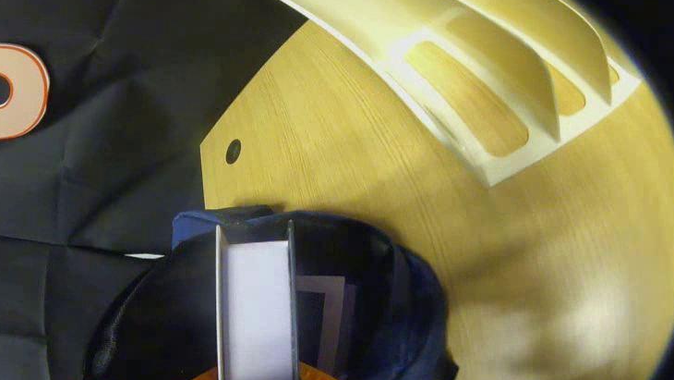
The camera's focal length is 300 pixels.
[INFO] depth at pixel (126,97): 43 centimetres.
[INFO] pixel (51,265) → pixel (151,172) length: 41 centimetres.
[INFO] distance from camera to pixel (51,265): 48 centimetres.
[INFO] pixel (128,215) depth from viewpoint: 63 centimetres.
[INFO] camera depth of pixel (155,141): 57 centimetres.
[INFO] pixel (126,97) / pixel (155,141) distance: 17 centimetres.
